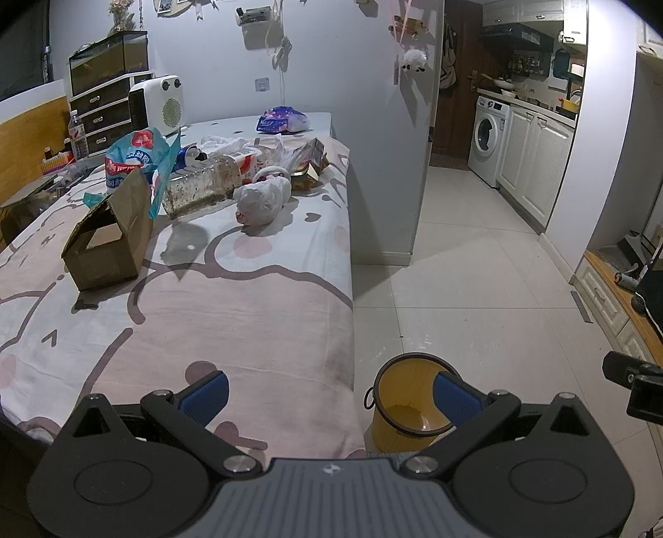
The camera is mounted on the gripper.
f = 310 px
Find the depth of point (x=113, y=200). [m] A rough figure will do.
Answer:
about 0.24 m
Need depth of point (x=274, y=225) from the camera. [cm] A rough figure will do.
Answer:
about 35 cm
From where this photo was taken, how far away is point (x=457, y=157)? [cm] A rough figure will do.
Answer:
about 300 cm
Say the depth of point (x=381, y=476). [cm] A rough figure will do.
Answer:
about 6 cm
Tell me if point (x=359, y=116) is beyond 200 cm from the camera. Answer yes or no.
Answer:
no
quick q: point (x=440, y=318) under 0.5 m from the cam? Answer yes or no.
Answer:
no
